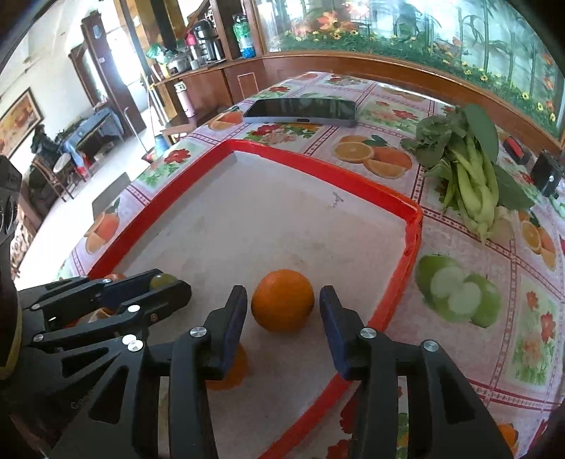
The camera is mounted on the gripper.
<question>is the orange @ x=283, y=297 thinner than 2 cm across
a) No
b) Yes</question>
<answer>a) No</answer>
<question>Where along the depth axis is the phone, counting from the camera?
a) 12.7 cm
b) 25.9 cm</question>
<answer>b) 25.9 cm</answer>
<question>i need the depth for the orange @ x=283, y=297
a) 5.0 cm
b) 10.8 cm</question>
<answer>b) 10.8 cm</answer>
